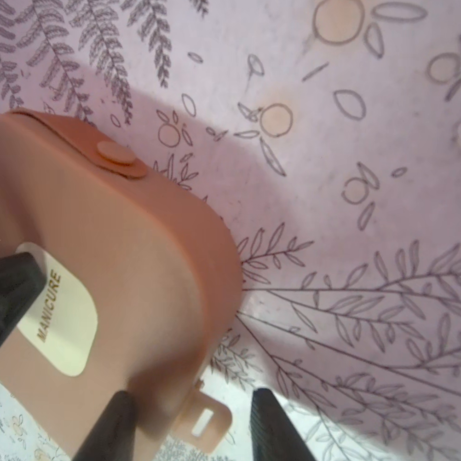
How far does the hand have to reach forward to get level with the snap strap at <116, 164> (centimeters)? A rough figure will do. Approximately 3 cm.
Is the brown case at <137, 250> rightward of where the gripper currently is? No.
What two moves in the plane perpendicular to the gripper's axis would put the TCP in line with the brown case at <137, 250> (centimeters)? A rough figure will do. Left by 1 cm, up by 5 cm.
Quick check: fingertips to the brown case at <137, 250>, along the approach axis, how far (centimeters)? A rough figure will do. Approximately 1 cm.
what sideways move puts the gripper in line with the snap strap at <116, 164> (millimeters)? Left by 23 mm.
